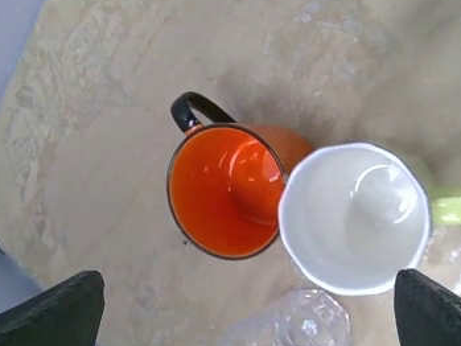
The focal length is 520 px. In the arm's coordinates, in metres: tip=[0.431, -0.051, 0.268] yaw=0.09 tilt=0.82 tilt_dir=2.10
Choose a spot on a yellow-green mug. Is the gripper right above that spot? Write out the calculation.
Yellow-green mug: pixel (355, 215)
Where the gripper would land: (382, 206)
Offset right in the picture ≈ -0.014 m
Offset up in the picture ≈ -0.006 m
Picture right, in the arm's axes = (cos(yaw), sin(yaw)) = (cos(0.09), sin(0.09)) = (0.996, 0.090)
Picture up, in the arm's axes = (-sin(yaw), cos(yaw)) = (-0.090, 0.996)
Move = offset right · picture right + offset up · picture up = -0.014 · (0.996, 0.090) + (-0.006) · (-0.090, 0.996) = (-0.013, -0.007) m
New position = tip + move = (0.431, -0.051) + (-0.013, -0.007) = (0.418, -0.058) m
Distance to move = √((-0.013)² + (-0.007)²) = 0.015 m
Lined up (within 0.02 m)? 0.015 < 0.02, so yes
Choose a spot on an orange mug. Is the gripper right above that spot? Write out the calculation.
Orange mug: pixel (223, 192)
Where the gripper would land: (382, 206)
Offset right in the picture ≈ -0.120 m
Offset up in the picture ≈ 0.002 m
Picture right, in the arm's axes = (cos(yaw), sin(yaw)) = (cos(0.09), sin(0.09)) = (0.996, 0.090)
Picture up, in the arm's axes = (-sin(yaw), cos(yaw)) = (-0.090, 0.996)
Move = offset right · picture right + offset up · picture up = -0.120 · (0.996, 0.090) + 0.002 · (-0.090, 0.996) = (-0.120, -0.009) m
New position = tip + move = (0.431, -0.051) + (-0.120, -0.009) = (0.311, -0.060) m
Distance to move = √((-0.120)² + (-0.009)²) = 0.120 m
Lined up (within 0.02 m)? 0.120 ≥ 0.02, so no
